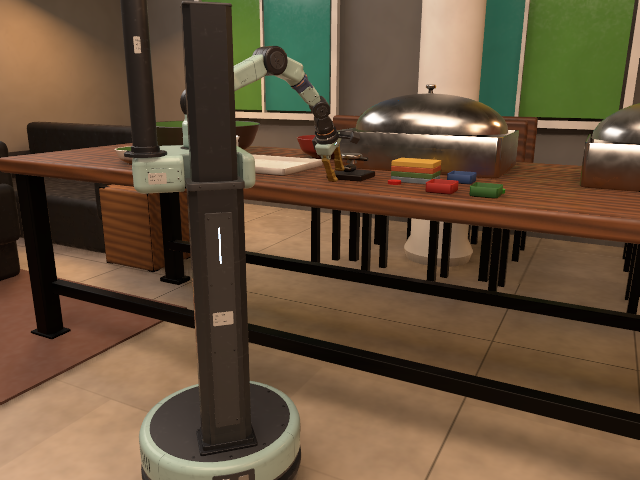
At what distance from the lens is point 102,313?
2.62 meters

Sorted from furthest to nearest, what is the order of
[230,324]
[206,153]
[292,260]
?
[292,260]
[230,324]
[206,153]

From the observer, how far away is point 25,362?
7.040 feet

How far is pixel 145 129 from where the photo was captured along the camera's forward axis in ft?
3.78

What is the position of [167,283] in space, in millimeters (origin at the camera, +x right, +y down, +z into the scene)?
(-853, 243, 3063)

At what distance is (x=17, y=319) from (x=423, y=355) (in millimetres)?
1856

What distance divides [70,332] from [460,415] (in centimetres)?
168.0

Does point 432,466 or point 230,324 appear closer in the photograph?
point 230,324

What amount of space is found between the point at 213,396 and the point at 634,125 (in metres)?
1.36

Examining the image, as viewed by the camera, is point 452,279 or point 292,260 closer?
point 292,260

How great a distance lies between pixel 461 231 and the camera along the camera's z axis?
3.37 metres

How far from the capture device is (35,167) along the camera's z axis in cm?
210.9

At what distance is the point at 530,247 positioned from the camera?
379.5 centimetres

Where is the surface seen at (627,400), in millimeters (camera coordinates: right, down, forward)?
(1084, 566, 1930)

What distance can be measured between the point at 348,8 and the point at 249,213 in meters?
1.86

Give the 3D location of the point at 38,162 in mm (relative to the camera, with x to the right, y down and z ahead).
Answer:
(-1081, -297, 2102)

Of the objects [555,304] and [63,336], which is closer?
[555,304]

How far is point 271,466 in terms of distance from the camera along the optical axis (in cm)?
133.8

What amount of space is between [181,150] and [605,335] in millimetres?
2074

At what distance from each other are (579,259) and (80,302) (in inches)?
117.55

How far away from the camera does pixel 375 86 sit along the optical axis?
4.34 metres

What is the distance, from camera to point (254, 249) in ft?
12.20

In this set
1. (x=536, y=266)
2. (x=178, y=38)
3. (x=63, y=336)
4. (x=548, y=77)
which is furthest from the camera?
(x=178, y=38)
